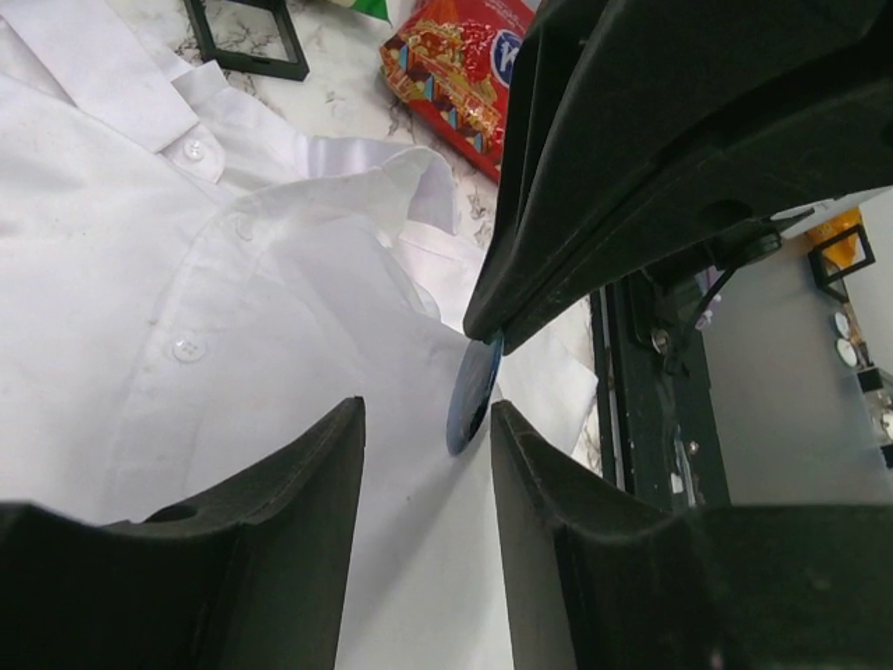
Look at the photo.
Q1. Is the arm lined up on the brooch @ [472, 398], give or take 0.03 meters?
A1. Yes.

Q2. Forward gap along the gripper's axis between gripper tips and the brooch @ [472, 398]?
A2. 0.5 centimeters.

